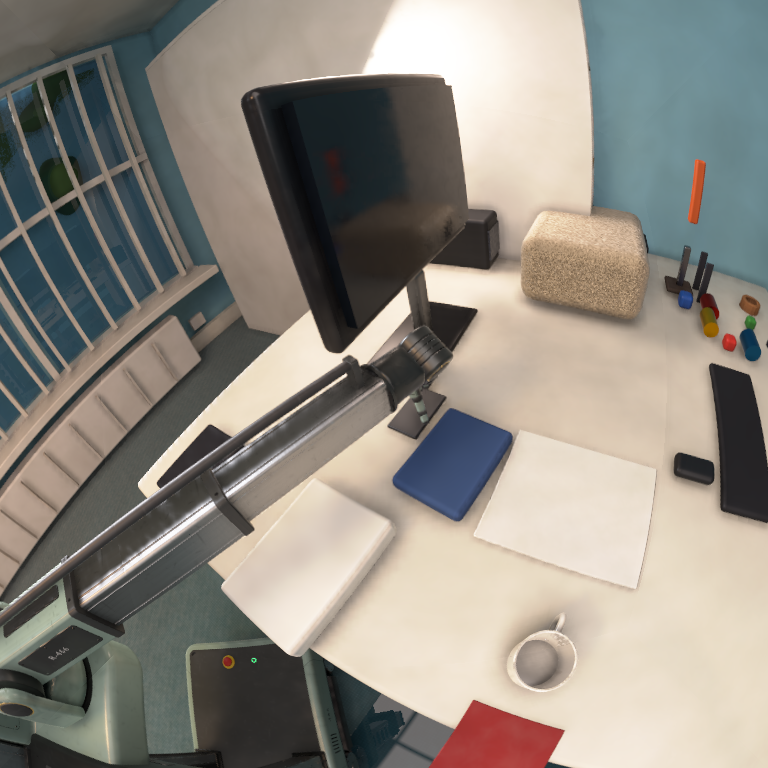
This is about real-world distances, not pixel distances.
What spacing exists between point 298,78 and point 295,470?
5.181ft

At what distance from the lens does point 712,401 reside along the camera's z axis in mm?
640

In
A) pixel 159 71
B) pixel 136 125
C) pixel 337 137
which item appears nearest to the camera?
pixel 337 137

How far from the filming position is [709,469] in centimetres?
50.8

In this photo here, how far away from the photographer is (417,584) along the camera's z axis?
547 millimetres

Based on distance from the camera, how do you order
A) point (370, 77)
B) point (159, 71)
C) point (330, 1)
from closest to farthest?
point (370, 77), point (330, 1), point (159, 71)

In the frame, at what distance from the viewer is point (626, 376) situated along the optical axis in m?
0.77

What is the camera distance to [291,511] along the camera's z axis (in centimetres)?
64.3

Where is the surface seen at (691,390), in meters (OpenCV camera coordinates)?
(0.783, 0.017, 0.682)

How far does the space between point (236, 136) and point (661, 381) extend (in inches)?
83.36

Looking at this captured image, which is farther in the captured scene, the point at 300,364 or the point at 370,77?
the point at 300,364

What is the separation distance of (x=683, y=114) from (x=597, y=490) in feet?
4.53

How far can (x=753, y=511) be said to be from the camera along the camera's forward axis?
412 mm

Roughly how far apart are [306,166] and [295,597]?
0.68 metres

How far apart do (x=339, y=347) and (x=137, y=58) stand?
2992mm

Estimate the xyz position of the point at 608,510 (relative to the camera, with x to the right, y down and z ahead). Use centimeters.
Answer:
(41.5, 23.4, 54.7)

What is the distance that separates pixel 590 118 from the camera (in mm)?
765

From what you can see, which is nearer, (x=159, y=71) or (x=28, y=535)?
(x=159, y=71)

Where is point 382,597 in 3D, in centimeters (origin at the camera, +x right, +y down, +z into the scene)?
(-0.3, 36.4, 54.1)

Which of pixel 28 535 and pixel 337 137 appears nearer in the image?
pixel 337 137

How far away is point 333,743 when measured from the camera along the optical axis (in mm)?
649

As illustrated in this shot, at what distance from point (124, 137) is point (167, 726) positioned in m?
3.18

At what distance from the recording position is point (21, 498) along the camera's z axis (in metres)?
1.38
